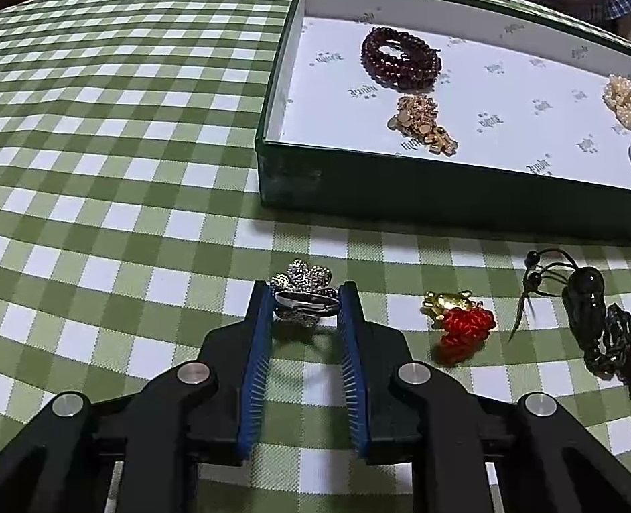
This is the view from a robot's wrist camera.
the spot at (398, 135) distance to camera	19.8 cm
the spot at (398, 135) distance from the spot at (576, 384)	14.4 cm
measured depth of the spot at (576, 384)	12.9 cm
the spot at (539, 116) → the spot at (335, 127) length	14.0 cm
